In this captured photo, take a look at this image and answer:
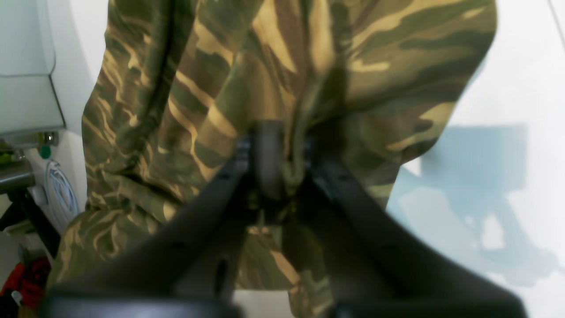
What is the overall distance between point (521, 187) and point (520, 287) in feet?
0.177

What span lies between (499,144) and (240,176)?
0.123 meters

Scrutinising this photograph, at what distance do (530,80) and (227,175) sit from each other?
0.443 ft

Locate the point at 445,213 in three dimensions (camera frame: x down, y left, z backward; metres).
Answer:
(0.030, -0.090, -0.134)

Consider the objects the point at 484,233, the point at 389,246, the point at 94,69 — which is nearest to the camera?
the point at 389,246

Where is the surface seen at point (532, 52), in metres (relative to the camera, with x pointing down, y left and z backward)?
(-0.046, -0.107, -0.101)

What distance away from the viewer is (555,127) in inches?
4.04

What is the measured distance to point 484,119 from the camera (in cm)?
11.5

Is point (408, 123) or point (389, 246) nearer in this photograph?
point (389, 246)

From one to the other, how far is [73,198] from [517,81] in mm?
715

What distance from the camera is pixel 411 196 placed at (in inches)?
5.49

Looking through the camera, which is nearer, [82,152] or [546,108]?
[546,108]

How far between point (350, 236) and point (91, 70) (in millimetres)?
424

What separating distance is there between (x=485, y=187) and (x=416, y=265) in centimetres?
10.2

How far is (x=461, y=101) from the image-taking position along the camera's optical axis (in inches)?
4.54

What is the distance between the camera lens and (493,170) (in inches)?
4.64

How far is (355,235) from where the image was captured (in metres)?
0.061

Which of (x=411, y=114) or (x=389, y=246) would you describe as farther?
(x=411, y=114)

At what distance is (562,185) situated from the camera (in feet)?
0.346

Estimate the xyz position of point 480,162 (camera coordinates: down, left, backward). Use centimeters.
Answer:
(0.1, -9.9, -12.0)

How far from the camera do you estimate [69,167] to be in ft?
1.619

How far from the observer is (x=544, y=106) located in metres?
0.103

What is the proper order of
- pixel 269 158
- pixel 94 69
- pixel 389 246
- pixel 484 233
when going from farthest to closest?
1. pixel 94 69
2. pixel 484 233
3. pixel 269 158
4. pixel 389 246
